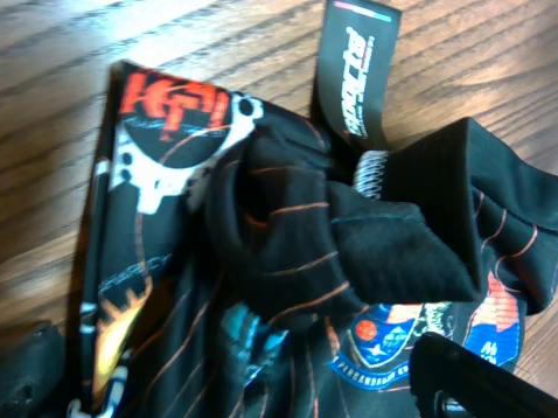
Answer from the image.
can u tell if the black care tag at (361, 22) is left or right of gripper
For the black care tag at (361, 22), it's right.
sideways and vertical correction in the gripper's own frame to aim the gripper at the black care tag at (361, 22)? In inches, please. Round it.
Go 1 in to the right and 3 in up.
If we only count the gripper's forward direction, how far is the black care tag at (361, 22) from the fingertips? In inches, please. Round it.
2 in or so.
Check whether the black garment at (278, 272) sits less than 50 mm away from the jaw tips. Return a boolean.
True
